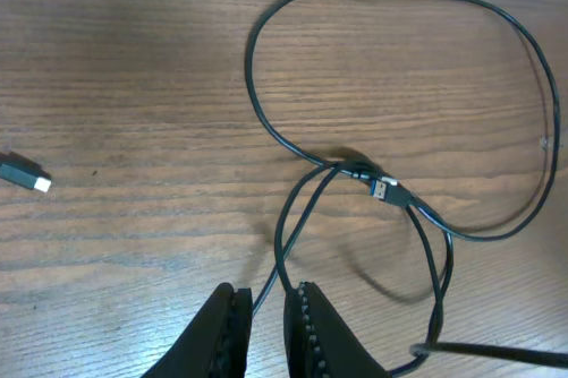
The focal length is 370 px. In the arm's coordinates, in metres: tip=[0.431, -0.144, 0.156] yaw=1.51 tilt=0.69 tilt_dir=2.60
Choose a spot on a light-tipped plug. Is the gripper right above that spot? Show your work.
Light-tipped plug: at (25, 177)
Spot straight below the gripper: (178, 256)
Error right in the image ≈ -0.092 m
Error up in the image ≈ 0.047 m
Image right, in the arm's axes = (cos(yaw), sin(yaw)) = (cos(1.51), sin(1.51)) = (0.061, 0.998)
Image up, in the arm's axes = (-sin(yaw), cos(yaw)) = (-0.998, 0.061)
Move = error right × image right + error up × image up = -0.092 × (0.061, 0.998) + 0.047 × (-0.998, 0.061) = (-0.053, -0.089) m
Target = tip + move = (0.431, -0.144) + (-0.053, -0.089) = (0.378, -0.233) m
Distance to move = √((-0.053)² + (-0.089)²) = 0.104 m
Lined up (within 0.02 m)? 0.104 ≥ 0.02, so no
